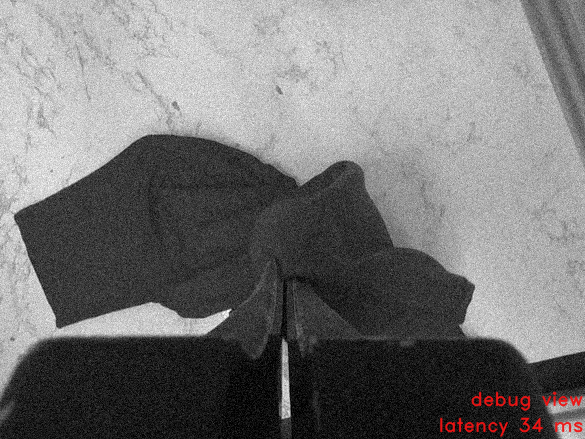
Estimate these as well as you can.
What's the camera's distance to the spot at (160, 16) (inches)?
17.8 inches
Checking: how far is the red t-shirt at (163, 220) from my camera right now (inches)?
16.6 inches
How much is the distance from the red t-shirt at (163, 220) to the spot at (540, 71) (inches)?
17.5 inches
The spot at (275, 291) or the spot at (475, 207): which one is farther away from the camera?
the spot at (475, 207)
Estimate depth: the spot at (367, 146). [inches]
15.8 inches
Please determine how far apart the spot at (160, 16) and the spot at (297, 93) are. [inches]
8.2 inches
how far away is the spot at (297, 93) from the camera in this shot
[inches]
16.4 inches
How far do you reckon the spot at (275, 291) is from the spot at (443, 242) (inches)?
12.5 inches
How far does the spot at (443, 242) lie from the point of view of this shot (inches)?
15.0 inches
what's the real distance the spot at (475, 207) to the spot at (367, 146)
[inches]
5.2 inches
